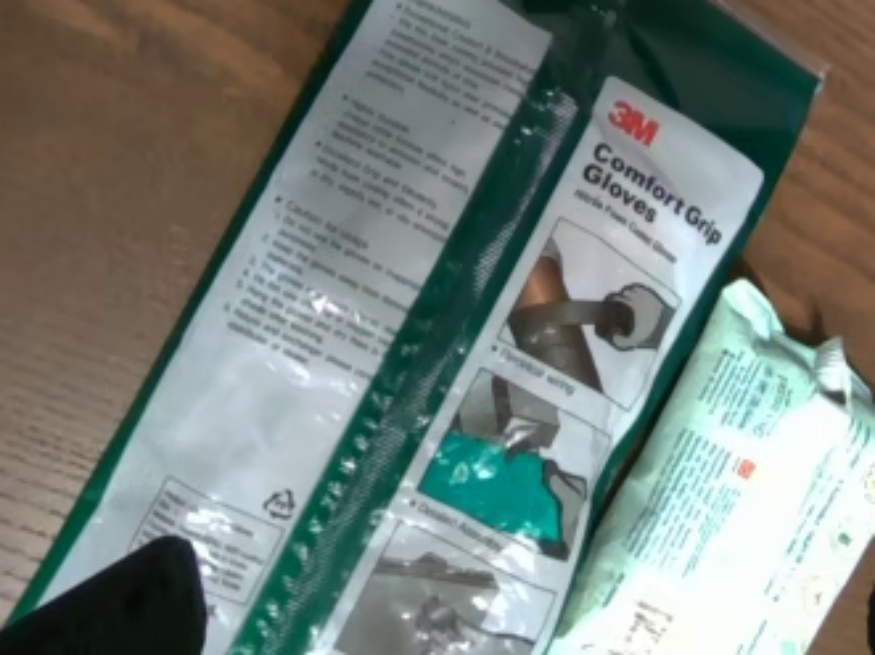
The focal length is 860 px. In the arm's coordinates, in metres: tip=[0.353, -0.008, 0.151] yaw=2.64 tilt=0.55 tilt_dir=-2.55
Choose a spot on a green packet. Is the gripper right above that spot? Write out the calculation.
Green packet: pixel (429, 344)
Spot straight below the gripper: (382, 416)
Error right in the image ≈ 0.012 m
Error up in the image ≈ 0.019 m
Image right, in the arm's axes = (cos(yaw), sin(yaw)) = (cos(2.64), sin(2.64)) = (-0.877, 0.481)
Image up, in the arm's axes = (-sin(yaw), cos(yaw)) = (-0.481, -0.877)
Move = error right × image right + error up × image up = 0.012 × (-0.877, 0.481) + 0.019 × (-0.481, -0.877) = (-0.020, -0.011) m
New position = tip + move = (0.353, -0.008) + (-0.020, -0.011) = (0.333, -0.019) m
Length of the move = √((-0.020)² + (-0.011)²) = 0.023 m
Lined up (within 0.02 m)? 0.023 ≥ 0.02, so no
